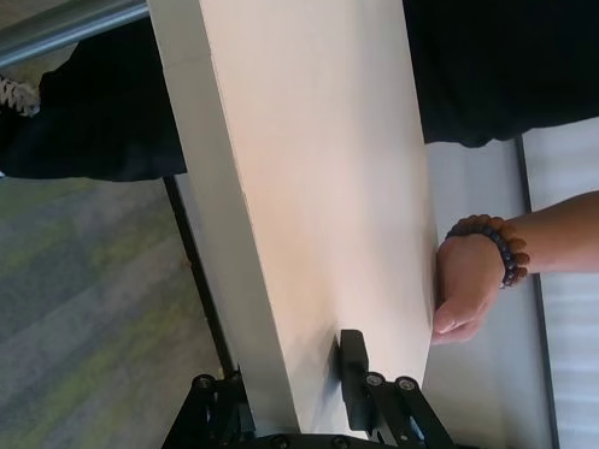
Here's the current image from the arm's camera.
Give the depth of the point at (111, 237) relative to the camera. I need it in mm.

I'd say 1119 millimeters.

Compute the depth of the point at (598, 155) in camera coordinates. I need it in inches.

Looks like 45.2 inches.

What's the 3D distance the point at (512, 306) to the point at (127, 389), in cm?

approx 106.1 centimeters

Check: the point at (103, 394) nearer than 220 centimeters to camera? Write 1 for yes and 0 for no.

1

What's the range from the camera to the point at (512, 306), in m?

The depth is 1.375 meters.

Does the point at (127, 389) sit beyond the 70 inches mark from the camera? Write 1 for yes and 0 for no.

0

